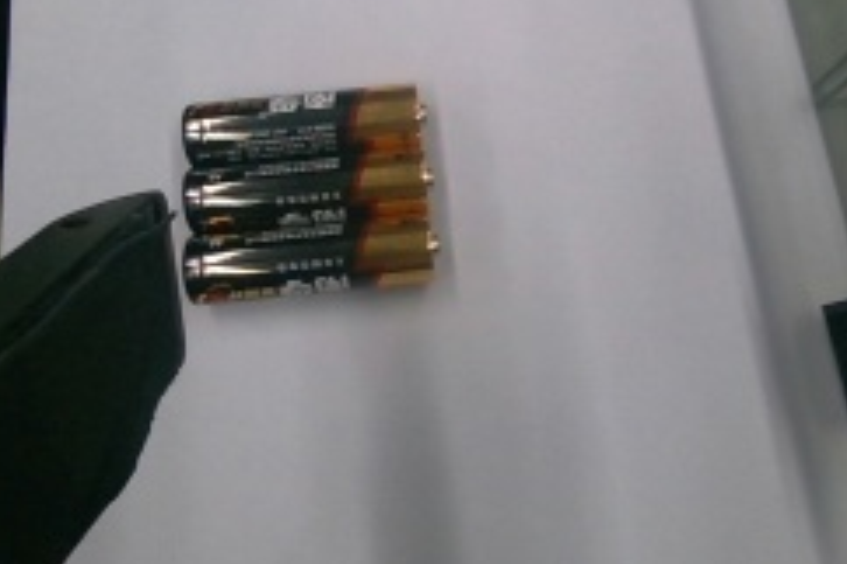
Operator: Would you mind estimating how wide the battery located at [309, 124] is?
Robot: 1.2 cm
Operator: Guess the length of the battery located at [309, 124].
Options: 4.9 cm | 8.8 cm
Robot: 4.9 cm
